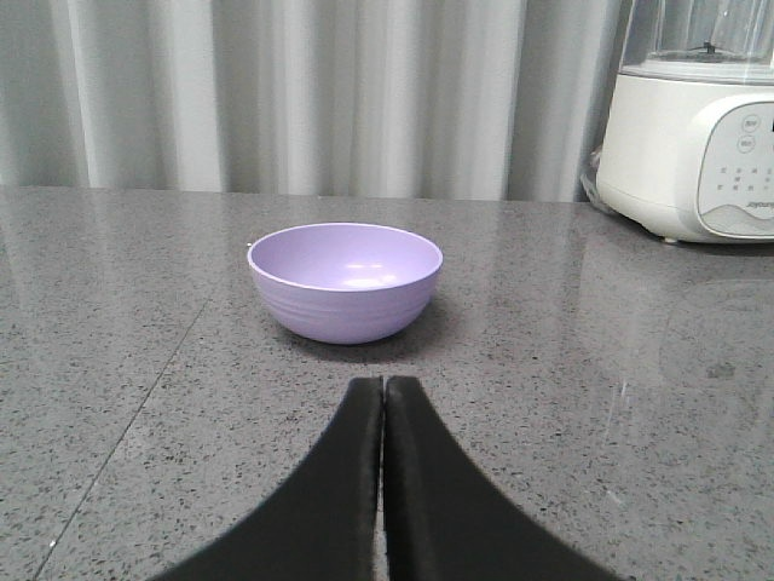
<question>Side offset from my fingertips to the bowl at 334,263? Give it in mm. Return JSON. Positive means right.</question>
<answer>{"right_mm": -38}</answer>
<question>what's the forward distance to the bowl at 334,263 from the fingertips along the gripper's axis
Give it in mm. Return JSON.</question>
<answer>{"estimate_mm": 339}</answer>
